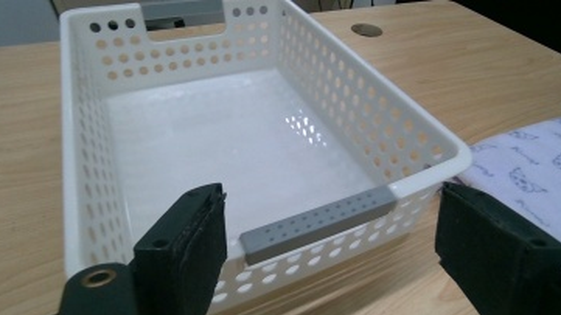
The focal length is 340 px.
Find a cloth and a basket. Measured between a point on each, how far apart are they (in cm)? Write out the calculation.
Cloth: pixel (549, 166), depth ≈ 28.0 cm
Basket: pixel (249, 107), depth ≈ 34.6 cm
Difference in the image plane ≈ 26.8 cm
Depth difference = 34.6 − 28.0 = 6.6 cm
Straight-line distance = √(difference in the image plane² + depth difference²) = √(26.8² + 6.6²) = 27.6 cm
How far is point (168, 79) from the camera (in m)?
0.36
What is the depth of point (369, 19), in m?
0.55
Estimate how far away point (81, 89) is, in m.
0.24
